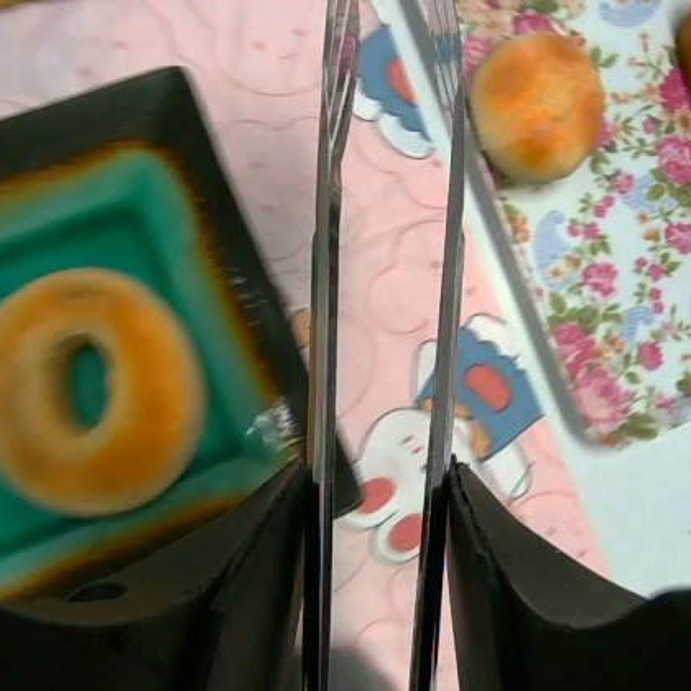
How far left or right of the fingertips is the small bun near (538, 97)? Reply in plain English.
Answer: The TCP must translate sideways to align with the small bun near (538, 97), by 6.5cm to the right.
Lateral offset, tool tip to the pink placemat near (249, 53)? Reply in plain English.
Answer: In the left-right direction, the pink placemat near (249, 53) is displaced from the claw by 6.8cm to the left.
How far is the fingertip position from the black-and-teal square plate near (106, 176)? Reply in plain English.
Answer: The distance separating the black-and-teal square plate near (106, 176) from the fingertips is 20.9cm.
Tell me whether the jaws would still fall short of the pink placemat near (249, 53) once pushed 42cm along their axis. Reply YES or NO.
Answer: NO
